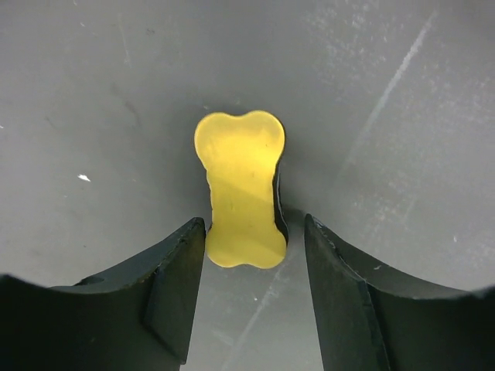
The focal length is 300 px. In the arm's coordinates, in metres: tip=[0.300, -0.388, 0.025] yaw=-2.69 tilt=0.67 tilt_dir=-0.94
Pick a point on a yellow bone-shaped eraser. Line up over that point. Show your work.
Yellow bone-shaped eraser: pixel (240, 185)
Spot straight below the gripper: (253, 224)
Gap right in the picture ≈ -0.003 m
Gap up in the picture ≈ 0.023 m
Picture right, in the arm's axes = (cos(yaw), sin(yaw)) = (cos(-2.69), sin(-2.69)) = (-0.900, -0.436)
Picture up, in the arm's axes = (-sin(yaw), cos(yaw)) = (0.436, -0.900)
Move = gap right × picture right + gap up × picture up = -0.003 × (-0.900, -0.436) + 0.023 × (0.436, -0.900) = (0.013, -0.019) m
Goal = tip + move = (0.300, -0.388) + (0.013, -0.019) = (0.313, -0.407) m
Distance to move = √(0.013² + (-0.019)²) = 0.023 m
Lined up before moving (within 0.02 m)? 0.023 ≥ 0.02, so no
